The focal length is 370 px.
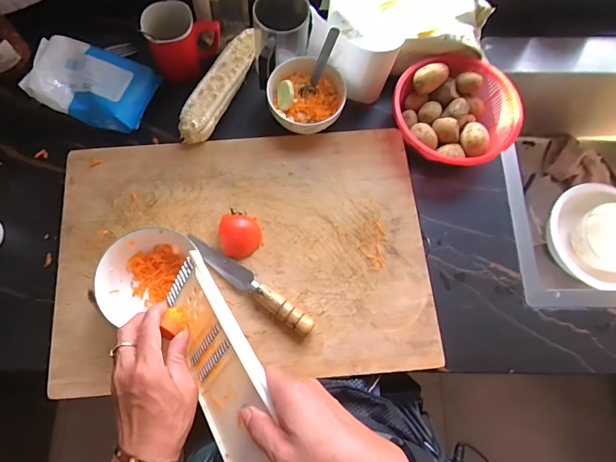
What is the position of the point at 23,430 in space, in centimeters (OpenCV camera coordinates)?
(-76.4, 53.5, 93.1)

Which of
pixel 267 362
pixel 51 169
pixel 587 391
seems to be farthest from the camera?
pixel 587 391

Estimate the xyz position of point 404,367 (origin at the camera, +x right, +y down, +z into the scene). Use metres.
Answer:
(0.120, 0.173, 0.485)

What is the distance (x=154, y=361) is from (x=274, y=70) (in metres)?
0.422

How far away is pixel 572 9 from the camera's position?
628 mm

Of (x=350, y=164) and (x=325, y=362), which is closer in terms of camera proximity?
(x=325, y=362)

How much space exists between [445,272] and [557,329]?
163 mm

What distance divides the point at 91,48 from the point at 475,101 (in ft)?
1.922

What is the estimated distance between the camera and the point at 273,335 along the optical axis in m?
0.472

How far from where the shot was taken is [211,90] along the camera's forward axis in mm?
539

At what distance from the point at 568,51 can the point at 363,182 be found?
0.603 m

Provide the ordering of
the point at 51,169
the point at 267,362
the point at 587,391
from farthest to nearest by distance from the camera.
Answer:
the point at 587,391
the point at 51,169
the point at 267,362

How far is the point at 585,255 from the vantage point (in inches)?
28.66

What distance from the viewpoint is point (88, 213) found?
0.495m

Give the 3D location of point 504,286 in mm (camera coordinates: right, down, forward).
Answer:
(268, 77, 541)

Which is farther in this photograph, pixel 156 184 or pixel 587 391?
pixel 587 391

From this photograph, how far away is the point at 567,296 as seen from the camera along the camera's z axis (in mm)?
534

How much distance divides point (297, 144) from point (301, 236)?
142mm

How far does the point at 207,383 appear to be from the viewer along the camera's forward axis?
349mm

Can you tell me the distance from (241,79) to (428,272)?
397 mm

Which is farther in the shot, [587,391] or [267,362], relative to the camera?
[587,391]

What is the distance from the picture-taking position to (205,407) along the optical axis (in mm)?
348

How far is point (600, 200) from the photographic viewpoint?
2.401 feet
